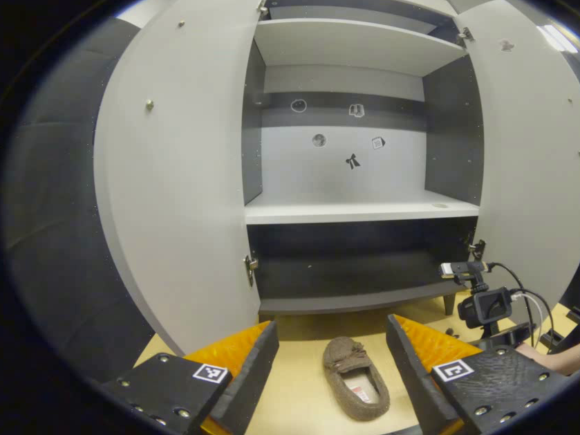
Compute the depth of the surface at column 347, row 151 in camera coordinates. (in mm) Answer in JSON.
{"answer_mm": 523}

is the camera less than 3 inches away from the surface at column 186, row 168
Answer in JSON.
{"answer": false}

